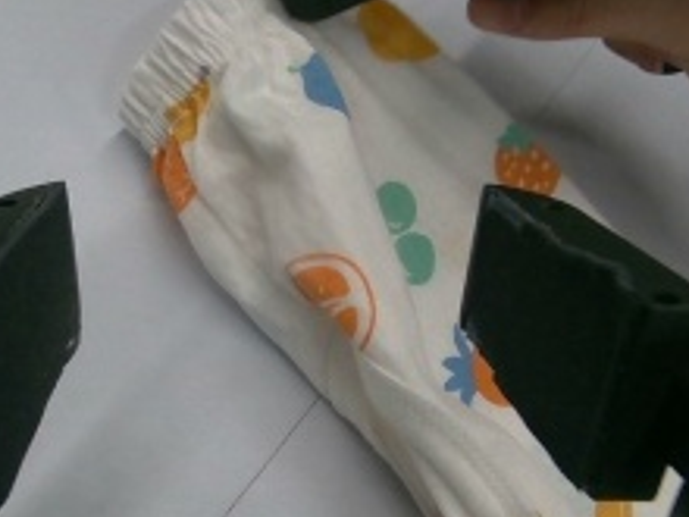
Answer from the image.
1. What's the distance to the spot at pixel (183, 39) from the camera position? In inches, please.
It's 7.2 inches away.
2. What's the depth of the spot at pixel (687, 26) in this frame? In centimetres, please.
About 20.2 centimetres from the camera.
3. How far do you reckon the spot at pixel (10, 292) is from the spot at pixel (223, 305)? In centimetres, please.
Just about 10.3 centimetres.
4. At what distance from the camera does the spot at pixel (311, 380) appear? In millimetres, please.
Depth: 181 millimetres.
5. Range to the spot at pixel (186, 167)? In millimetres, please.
Depth: 177 millimetres.
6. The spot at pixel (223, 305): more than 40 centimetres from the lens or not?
Nope.
